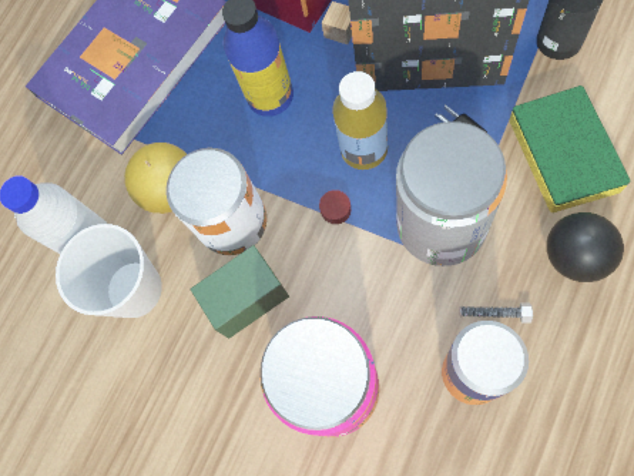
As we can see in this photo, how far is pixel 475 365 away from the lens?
20.21 inches

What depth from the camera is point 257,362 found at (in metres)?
0.66

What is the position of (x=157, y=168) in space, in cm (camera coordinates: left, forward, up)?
(15.5, 65.9, 6.7)

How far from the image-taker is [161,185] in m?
0.66

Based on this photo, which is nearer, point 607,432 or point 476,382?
point 476,382

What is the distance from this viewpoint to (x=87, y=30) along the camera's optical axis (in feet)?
2.50

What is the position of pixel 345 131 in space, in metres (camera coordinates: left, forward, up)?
(-0.025, 0.626, 0.096)

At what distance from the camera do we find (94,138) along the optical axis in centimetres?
75.2

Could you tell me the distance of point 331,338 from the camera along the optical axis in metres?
0.52

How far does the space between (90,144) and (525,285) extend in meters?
0.47

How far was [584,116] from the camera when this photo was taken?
66.6 centimetres

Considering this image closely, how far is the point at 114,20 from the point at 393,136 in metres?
0.34

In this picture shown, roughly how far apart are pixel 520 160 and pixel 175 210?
33.8 centimetres

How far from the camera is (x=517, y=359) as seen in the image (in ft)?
1.68

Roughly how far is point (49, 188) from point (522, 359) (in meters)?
0.41
